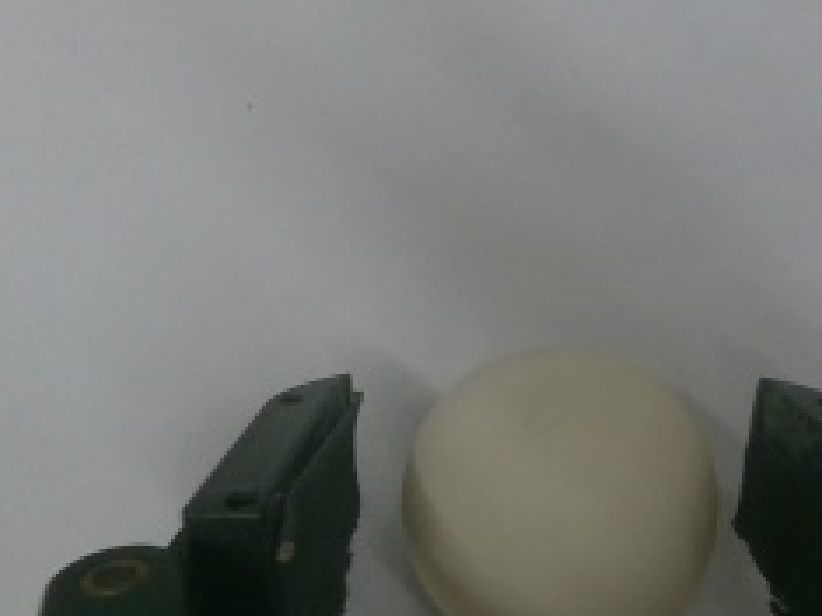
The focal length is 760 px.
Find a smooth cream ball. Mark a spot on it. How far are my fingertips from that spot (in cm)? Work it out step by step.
Where the fingertips would meet: at (534, 438), depth ≈ 11.2 cm
Smooth cream ball: at (575, 449), depth ≈ 9.2 cm
Ahead = object depth - fingertip depth = 9.2 - 11.2 = -2.0 cm
Right of the fingertips ≈ 0.3 cm
Down from the fingertips ≈ 0.0 cm
Distance = √(ahead² + right² + down²) = √((-2.0)² + 0.3² + 0.0²) = 2.0 cm
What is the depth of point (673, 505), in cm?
9.1
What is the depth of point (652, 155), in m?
0.133
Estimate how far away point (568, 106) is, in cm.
13.5
